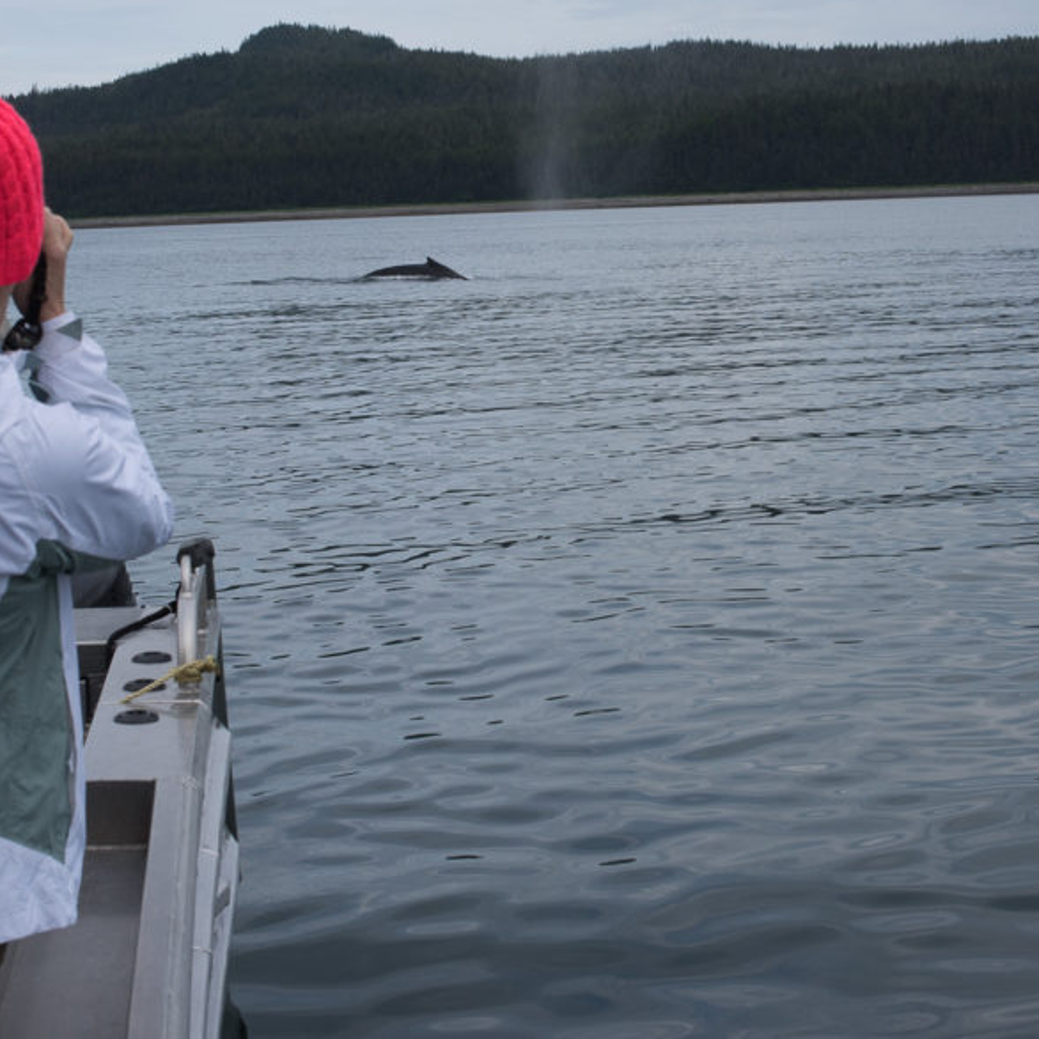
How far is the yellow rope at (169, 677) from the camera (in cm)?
511.9
